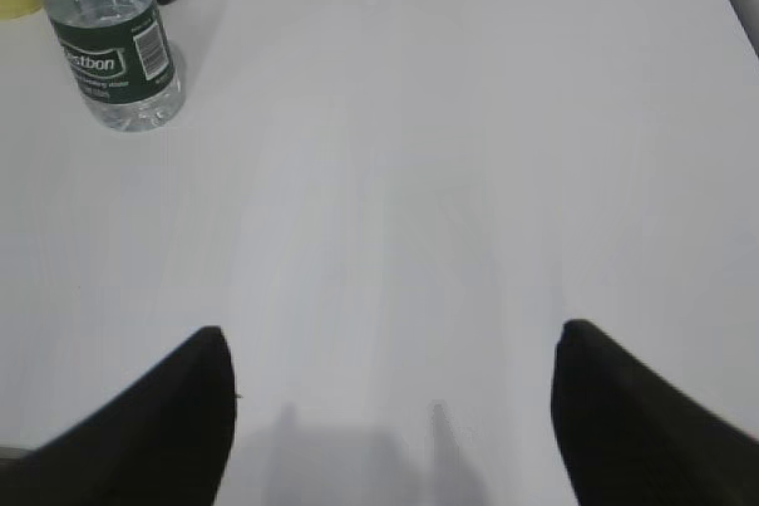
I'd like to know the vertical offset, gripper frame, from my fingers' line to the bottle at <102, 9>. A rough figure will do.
5 cm up in the wrist view.

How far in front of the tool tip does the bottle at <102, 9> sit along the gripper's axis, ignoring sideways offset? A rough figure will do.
Roughly 26 cm ahead of the tips.

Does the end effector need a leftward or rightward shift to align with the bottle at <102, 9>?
Pretty sure it's left.

